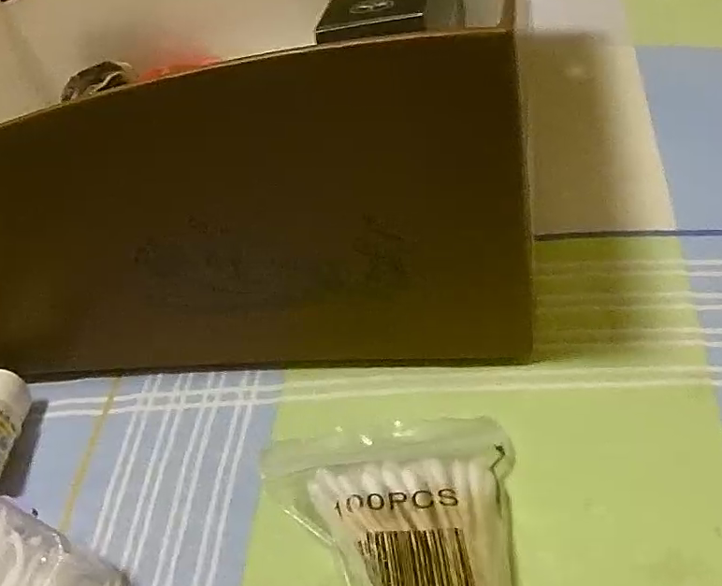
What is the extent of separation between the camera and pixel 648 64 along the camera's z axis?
1.160 feet

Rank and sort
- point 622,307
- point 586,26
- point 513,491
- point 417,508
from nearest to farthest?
point 417,508
point 513,491
point 622,307
point 586,26

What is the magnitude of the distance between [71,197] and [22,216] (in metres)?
0.023

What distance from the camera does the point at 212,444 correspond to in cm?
23.4

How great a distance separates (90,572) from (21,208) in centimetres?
11.5

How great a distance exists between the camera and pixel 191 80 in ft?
0.546

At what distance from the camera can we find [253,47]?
0.421 metres

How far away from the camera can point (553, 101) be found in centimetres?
34.0

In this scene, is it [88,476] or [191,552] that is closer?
[191,552]

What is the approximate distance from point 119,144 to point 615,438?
0.169m

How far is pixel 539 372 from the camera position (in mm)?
223

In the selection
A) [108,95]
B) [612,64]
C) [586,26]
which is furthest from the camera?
[586,26]

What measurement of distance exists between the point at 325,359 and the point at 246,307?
0.116 ft

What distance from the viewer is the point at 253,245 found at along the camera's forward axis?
20.7cm

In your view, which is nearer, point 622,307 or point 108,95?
point 108,95

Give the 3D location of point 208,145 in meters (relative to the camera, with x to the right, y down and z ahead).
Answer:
(-0.041, -0.040, 0.181)

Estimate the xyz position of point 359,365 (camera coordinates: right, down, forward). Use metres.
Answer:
(0.000, 0.025, 0.243)

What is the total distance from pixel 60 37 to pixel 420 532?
1.414 feet

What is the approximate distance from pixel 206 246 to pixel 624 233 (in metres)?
0.158

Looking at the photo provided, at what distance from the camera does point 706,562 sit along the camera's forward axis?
163mm

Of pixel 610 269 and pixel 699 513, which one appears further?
pixel 610 269

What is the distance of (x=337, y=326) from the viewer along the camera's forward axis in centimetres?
22.9

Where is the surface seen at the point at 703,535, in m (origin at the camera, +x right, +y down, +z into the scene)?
(0.095, 0.065, 0.169)
